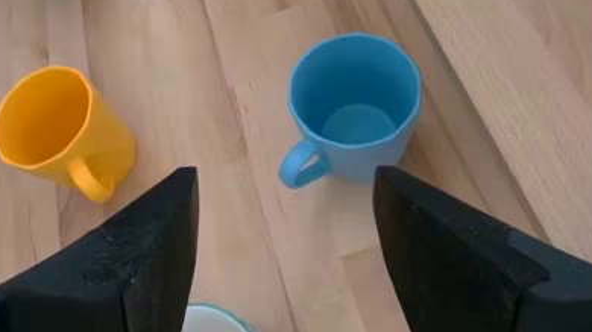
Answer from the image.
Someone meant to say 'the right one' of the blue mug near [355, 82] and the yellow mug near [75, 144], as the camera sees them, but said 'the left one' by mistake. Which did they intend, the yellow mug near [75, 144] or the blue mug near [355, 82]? The blue mug.
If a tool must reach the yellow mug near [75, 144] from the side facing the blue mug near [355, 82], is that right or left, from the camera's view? Right.
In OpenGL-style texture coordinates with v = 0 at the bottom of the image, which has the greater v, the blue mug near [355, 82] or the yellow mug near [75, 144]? The blue mug.
